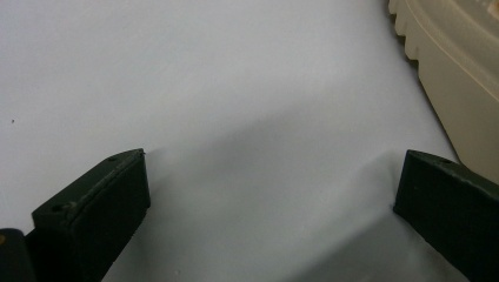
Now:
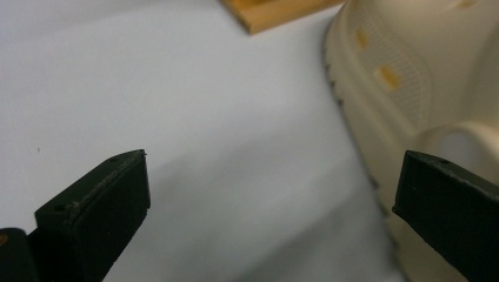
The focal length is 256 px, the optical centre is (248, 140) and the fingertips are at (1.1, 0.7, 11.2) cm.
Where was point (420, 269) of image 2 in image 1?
out of view
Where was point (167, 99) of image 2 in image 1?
[179, 58]
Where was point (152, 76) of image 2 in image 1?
[160, 30]
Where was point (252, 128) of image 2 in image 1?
[290, 98]
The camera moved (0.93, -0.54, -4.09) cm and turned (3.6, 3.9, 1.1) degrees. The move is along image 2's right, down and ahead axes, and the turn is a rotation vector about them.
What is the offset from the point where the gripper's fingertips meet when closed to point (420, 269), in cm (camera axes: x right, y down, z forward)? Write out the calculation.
In image 1: out of view, so can't triangulate
Depth ≈ 11.0 cm
Right of the camera = (x - centre x) * depth / focal length = (420 - 248) * 11.0 / 256 = 7.4 cm
Down from the camera = (y - centre y) * depth / focal length = (269 - 140) * 11.0 / 256 = 5.5 cm
From the fingertips = (right, down, depth) - fingertips = (7.4, 5.5, 11.0) - (1.1, 0.7, 11.2) = (6.3, 4.8, -0.2) cm
Would closing now pinch that exact spot? no
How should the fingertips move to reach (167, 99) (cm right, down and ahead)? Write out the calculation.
In image 1: (179, 58)
Lens distortion: small
Corrected for the turn = (179, 58) rotated by (-3.6, -3.9, -1.1) degrees = (160, 75)
Parallax in y = 75 - 99 = -24 px
Pixels from centre = 75 - 140 = -65 px
Depth = (focal length * move down - pixels from centre * move ahead) / parallax = (256 * (-0.54) - (-65) * (-4.09)) / (-24) = (-138.24 - 265.85) / (-24) = -404.09 / (-24) = 16.8 cm
Right of the camera = (x - centre x) * depth / focal length = (167 - 248) * 16.8 / 256 = -5.3 cm
Down from the camera = (y - centre y) * depth / focal length = (99 - 140) * 16.8 / 256 = -2.7 cm
From the fingertips = (right, down, depth) - fingertips = (-5.3, -2.7, 16.8) - (1.1, 0.7, 11.2) = (-6.4, -3.4, 5.6) cm
Would closing now pinch that exact spot? no
